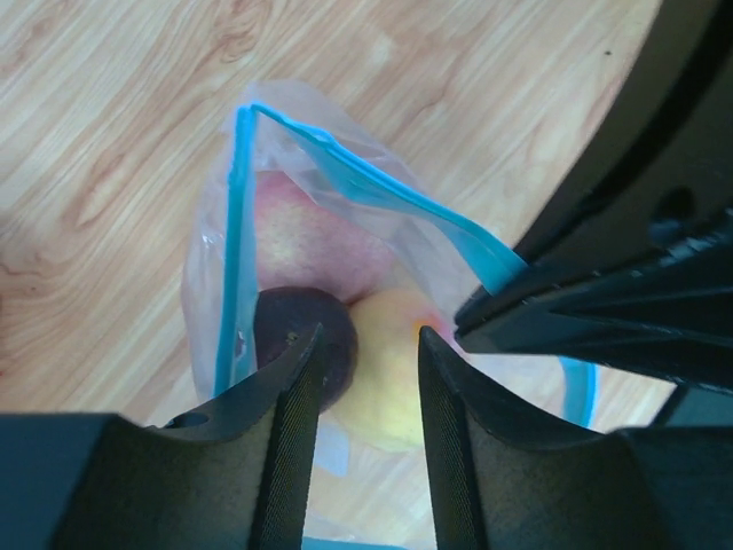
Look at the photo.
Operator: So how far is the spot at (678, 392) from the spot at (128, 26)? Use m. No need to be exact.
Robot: approximately 0.41 metres
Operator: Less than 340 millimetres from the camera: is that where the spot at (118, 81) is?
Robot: yep
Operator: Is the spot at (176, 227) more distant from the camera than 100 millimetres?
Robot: yep
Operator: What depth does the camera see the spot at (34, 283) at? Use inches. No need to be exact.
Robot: approximately 10 inches
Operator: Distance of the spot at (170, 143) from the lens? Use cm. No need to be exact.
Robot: approximately 25 centimetres
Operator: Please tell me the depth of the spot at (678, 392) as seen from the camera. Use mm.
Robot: approximately 301 millimetres
